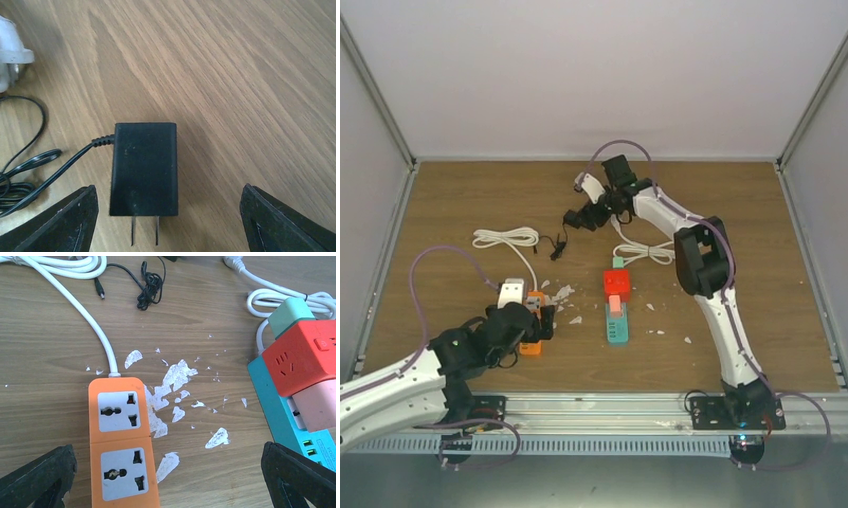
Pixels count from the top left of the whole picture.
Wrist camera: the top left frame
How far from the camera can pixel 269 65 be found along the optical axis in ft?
0.469

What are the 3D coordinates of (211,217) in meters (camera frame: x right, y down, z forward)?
(0.025, 0.053, 0.119)

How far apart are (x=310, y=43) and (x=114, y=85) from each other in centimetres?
14.4

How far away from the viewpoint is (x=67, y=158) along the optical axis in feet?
0.454

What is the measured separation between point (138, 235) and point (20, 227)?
0.241ft

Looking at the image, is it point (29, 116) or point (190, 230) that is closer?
point (190, 230)

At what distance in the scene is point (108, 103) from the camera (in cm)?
14.7

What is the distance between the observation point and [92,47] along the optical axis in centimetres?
16.3

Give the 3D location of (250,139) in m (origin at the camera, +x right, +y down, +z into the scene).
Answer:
(0.052, 0.008, 0.130)

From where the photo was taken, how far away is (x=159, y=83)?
0.485 ft

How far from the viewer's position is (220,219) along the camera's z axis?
0.388 feet

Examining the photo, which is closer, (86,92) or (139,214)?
(139,214)

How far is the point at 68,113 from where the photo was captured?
5.84 inches

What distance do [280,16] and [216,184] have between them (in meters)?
0.134

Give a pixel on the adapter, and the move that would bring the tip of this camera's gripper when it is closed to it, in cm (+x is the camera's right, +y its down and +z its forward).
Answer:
(145,168), offset (-1.2, -1.2, 0.7)

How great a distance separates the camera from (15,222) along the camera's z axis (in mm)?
130

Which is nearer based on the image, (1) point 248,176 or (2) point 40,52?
(1) point 248,176
